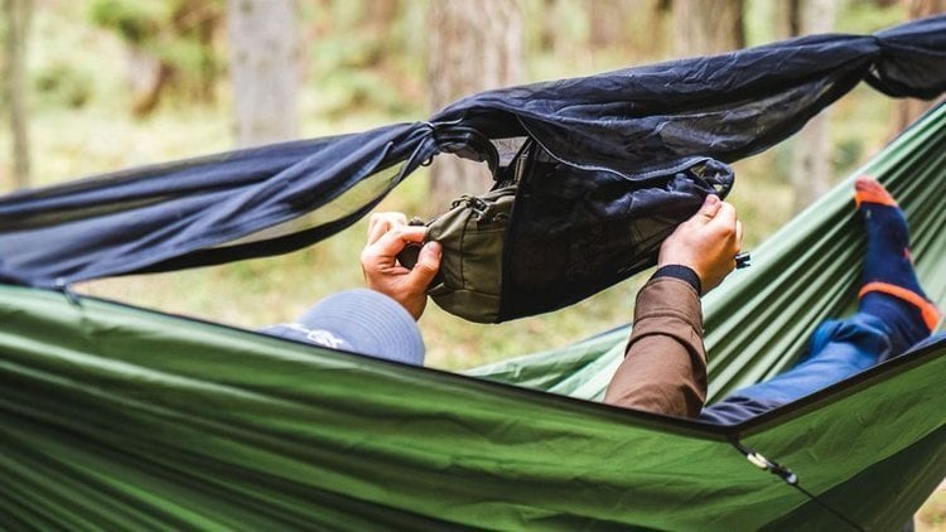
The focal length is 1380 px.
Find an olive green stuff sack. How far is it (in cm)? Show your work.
Position in the image: (558, 233)
Edges: (432, 284), (732, 175)
Apparent size = √((732 - 432)² + (284 - 175)²) = 319 px
Actual size ≈ 28.0 cm
Distance = focal length × actual size / apparent size = 1380 × 28.0 / 319 = 121.1 cm
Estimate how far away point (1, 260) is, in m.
0.96
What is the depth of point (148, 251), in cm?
101.1
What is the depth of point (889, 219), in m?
1.57
